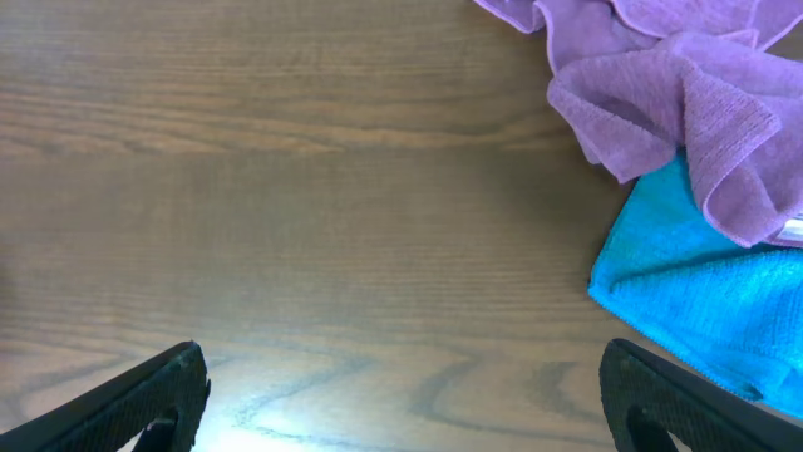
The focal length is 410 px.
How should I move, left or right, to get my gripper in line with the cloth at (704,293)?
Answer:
The cloth at (704,293)? right.
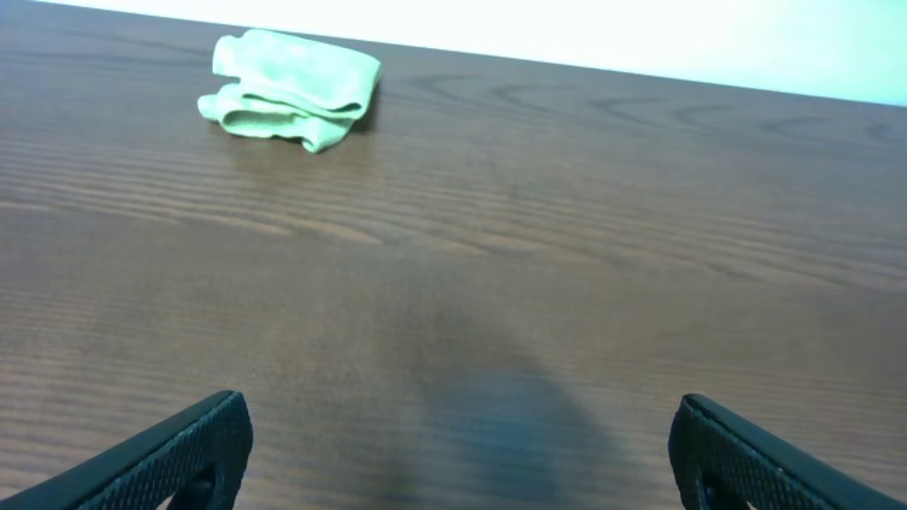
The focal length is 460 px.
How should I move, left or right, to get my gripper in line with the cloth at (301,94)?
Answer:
The cloth at (301,94)? left.
